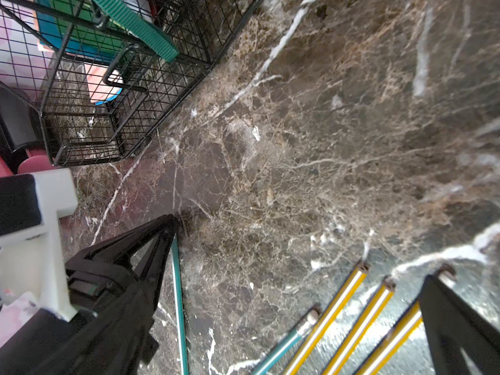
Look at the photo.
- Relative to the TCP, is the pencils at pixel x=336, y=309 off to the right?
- yes
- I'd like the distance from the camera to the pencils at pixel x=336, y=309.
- 168 mm
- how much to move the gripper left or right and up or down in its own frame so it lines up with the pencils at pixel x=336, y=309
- right: 38 mm, then down: 74 mm
